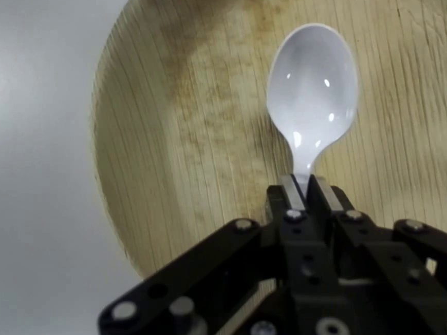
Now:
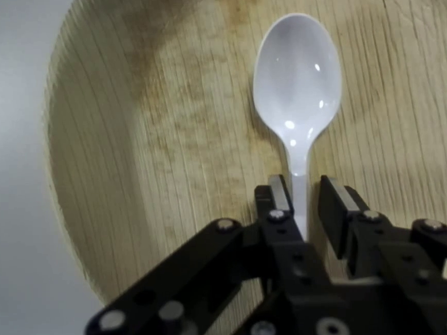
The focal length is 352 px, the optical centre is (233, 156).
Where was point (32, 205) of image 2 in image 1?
[75, 192]
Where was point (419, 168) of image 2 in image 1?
[427, 162]
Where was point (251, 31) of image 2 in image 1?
[275, 38]
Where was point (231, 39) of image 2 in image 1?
[256, 45]
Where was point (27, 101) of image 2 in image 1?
[69, 99]
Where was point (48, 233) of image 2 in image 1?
[89, 216]
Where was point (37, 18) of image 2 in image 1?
[78, 24]
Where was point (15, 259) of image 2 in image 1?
[60, 238]
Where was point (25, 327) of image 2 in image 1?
[70, 297]
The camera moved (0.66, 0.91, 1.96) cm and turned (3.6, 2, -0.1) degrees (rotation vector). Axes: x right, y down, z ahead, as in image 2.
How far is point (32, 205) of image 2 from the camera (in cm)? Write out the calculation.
Same point in image 1: (75, 192)
Lens distortion: small
Corrected for the turn = (75, 192) rotated by (-3.6, -2, 0.1) degrees = (58, 215)
Shift in x = 58 - 32 = 26 px
Pixels from centre = 58 - 233 = -175 px
Depth = (focal length · move right - pixels from centre · move ahead) / shift = (352 · 0.66 - (-175) · 1.96) / 26 = (232.32 - (-343)) / 26 = 575.32 / 26 = 22.1 cm
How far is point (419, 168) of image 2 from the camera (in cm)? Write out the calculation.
Same point in image 1: (427, 162)
Lens distortion: small
Corrected for the turn = (427, 162) rotated by (-3.6, -2, 0.1) degrees = (412, 184)
Shift in y = 184 - 168 = 16 px
Pixels from centre = 184 - 156 = 28 px
Depth = (focal length · move down - pixels from centre · move ahead) / shift = (352 · 0.91 - 28 · 1.96) / 16 = (320.32 - 54.88) / 16 = 265.44 / 16 = 16.6 cm
